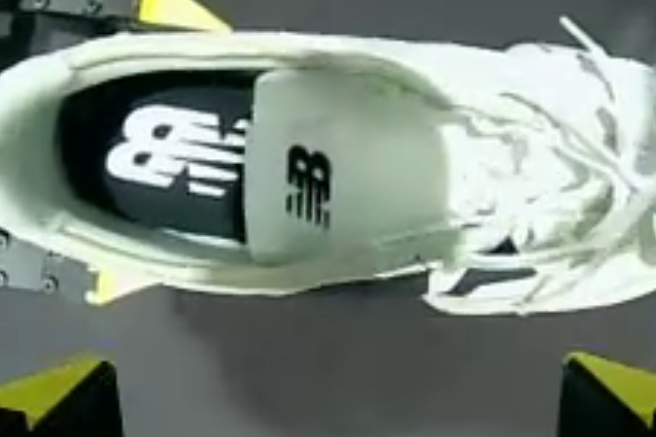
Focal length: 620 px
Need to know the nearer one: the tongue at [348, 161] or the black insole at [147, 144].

the tongue

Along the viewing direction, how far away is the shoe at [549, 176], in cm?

18.8 centimetres

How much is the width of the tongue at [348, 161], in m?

0.057 metres

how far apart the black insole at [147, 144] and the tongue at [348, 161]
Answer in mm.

84 millimetres

